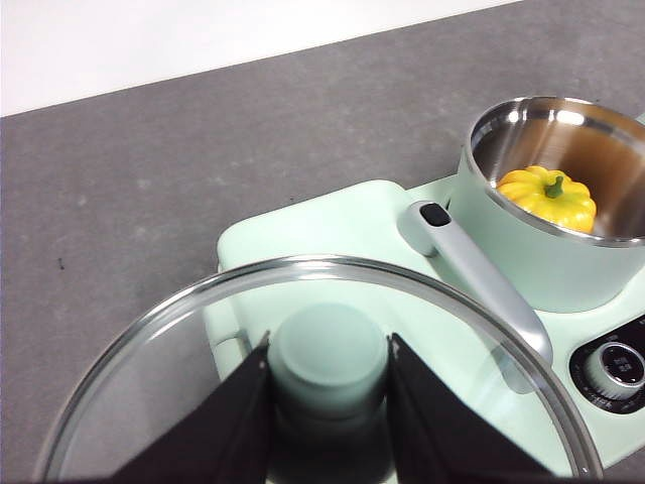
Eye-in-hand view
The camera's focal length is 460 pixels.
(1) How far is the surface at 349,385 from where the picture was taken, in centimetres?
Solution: 9.9 cm.
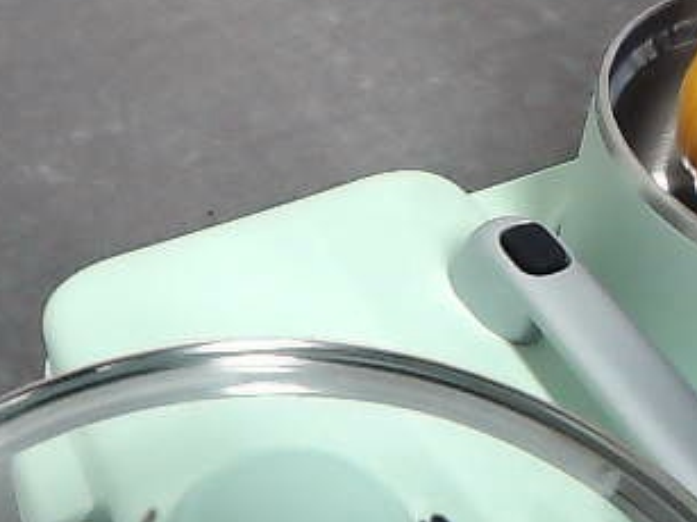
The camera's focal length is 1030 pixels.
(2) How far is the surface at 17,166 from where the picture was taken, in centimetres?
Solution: 51.1 cm.
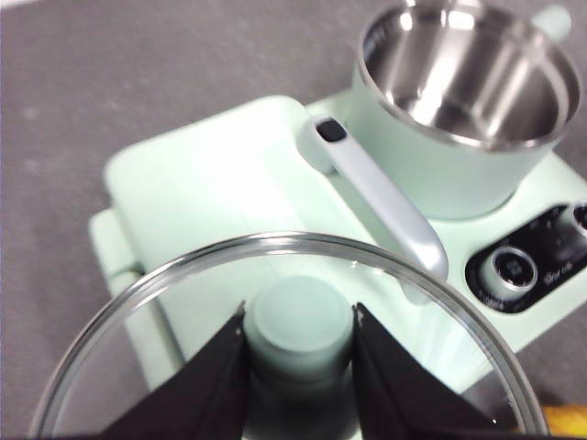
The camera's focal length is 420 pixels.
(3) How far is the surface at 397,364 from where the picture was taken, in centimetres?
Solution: 8.6 cm.
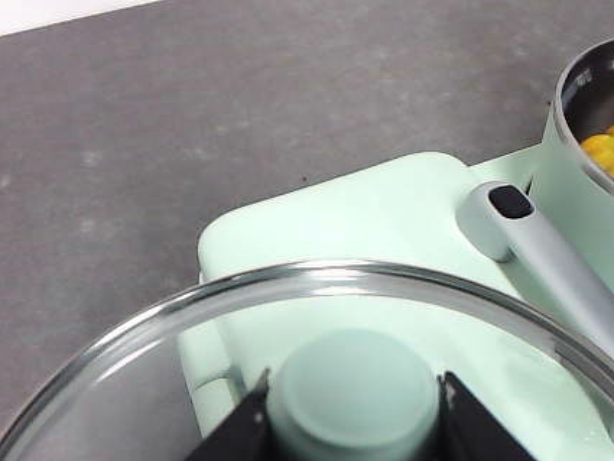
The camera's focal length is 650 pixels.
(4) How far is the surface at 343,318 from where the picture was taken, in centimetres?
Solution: 18.2 cm.
